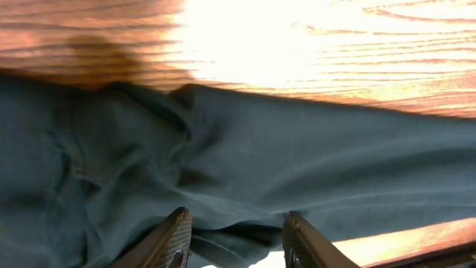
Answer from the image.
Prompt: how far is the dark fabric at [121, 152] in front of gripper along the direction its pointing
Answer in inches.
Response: 3.2 in more.

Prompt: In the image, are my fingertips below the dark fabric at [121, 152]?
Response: Yes.

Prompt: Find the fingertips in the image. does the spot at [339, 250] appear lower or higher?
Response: In the image, the spot at [339, 250] appears lower than the fingertips.

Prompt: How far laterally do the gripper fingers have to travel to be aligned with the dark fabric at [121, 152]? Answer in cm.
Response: Roughly 8.5 cm to the left.

